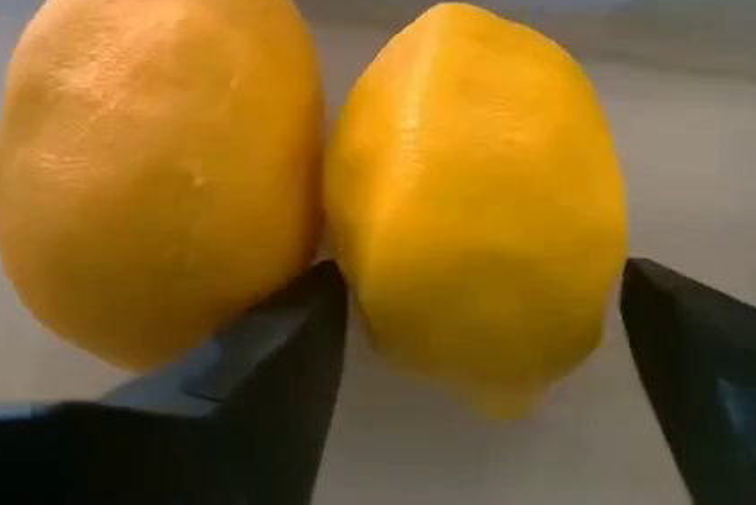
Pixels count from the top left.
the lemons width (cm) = 5.2
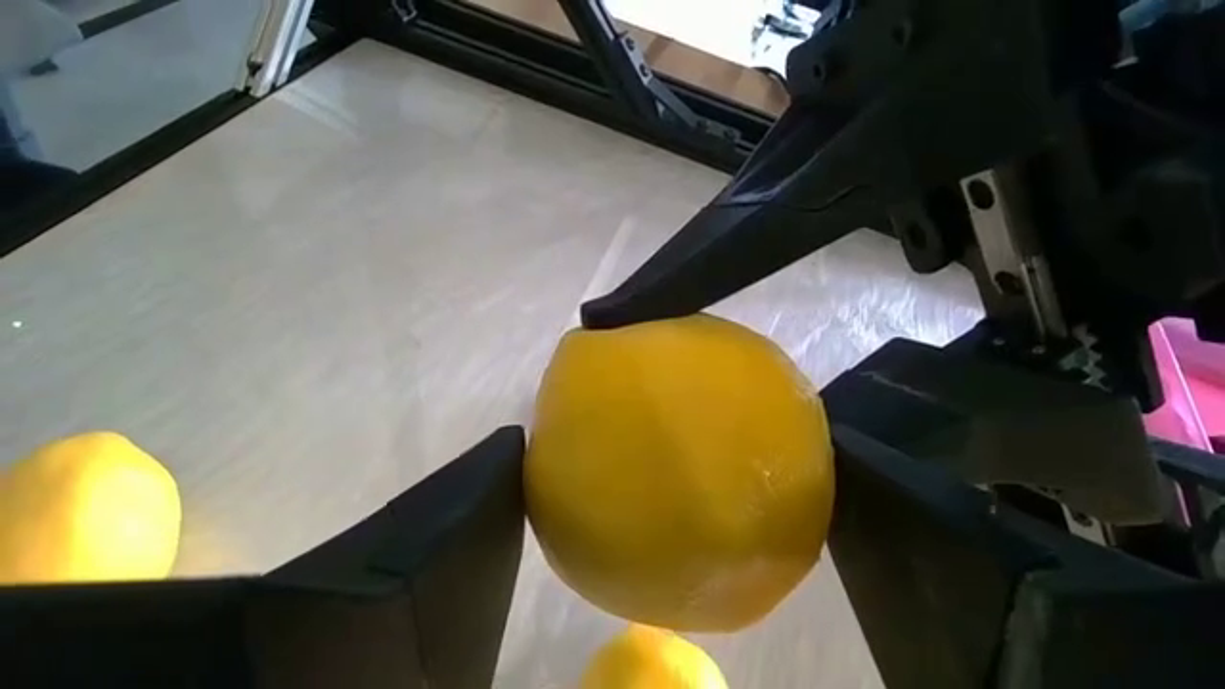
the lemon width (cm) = 4.6
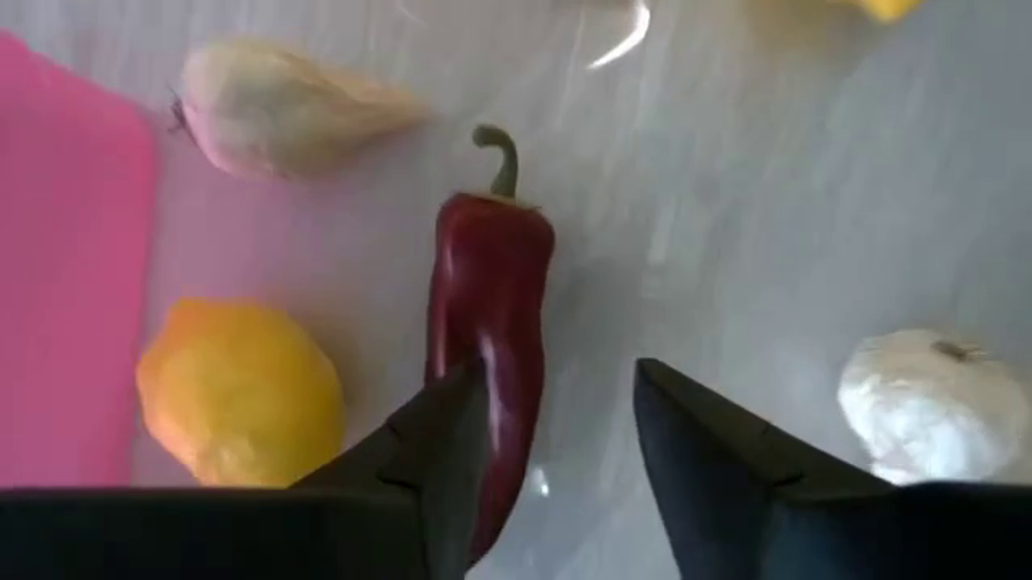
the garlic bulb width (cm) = 3.2
